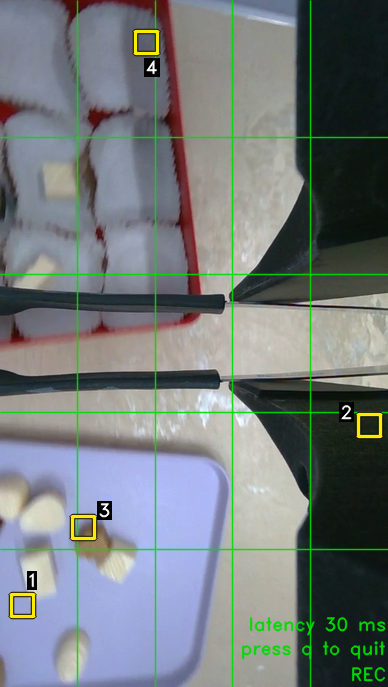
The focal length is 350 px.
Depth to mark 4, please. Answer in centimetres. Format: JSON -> {"result_cm": 27.6}
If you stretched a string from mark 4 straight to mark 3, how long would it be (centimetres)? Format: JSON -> {"result_cm": 40.0}
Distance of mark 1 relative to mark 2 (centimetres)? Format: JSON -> {"result_cm": 35.4}
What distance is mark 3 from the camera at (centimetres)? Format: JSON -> {"result_cm": 29.7}
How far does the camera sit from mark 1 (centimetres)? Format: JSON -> {"result_cm": 28.9}
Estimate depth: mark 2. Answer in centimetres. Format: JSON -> {"result_cm": 6.4}
